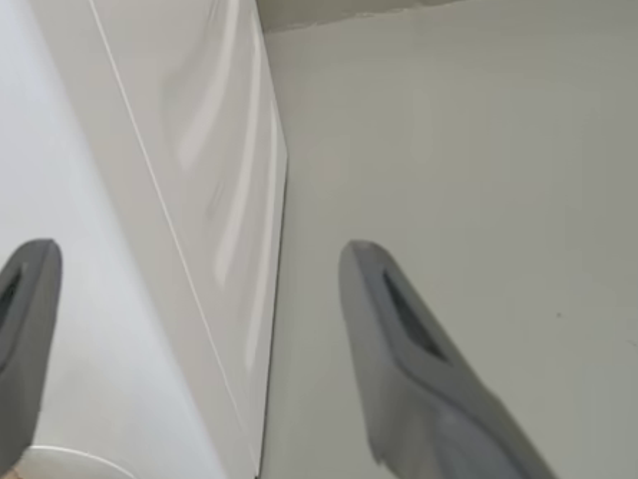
> What distance separates the spot at pixel (181, 476) from the camera? A rough figure will do. Tell me briefly.
Maybe 0.43 metres.
> quick check: the spot at pixel (446, 155) or the spot at pixel (204, 132) closer to cam? Answer in a sentence.
It looks like the spot at pixel (204, 132) is nearer.
> What's the range from the camera to the spot at pixel (165, 320)? A rough figure will do. Tell me briefly.
0.34 metres.
> Depth of the spot at pixel (528, 191) minus depth of the spot at pixel (595, 316)? A rough figure will do. Tell me briefly.
About 0.12 metres.
> Give the 3D distance separating the spot at pixel (195, 25) and the spot at pixel (528, 191). A rough figure will do. Tell me briefly.
~0.42 metres
> Where along the depth axis is the spot at pixel (195, 25), counting from the camera? A rough figure will do. Tell me briefly.
Approximately 0.44 metres.
> Next, the distance between the spot at pixel (204, 132) and the spot at pixel (181, 476). A rough figure will do. Tell me briefly.
Best guess: 0.22 metres.
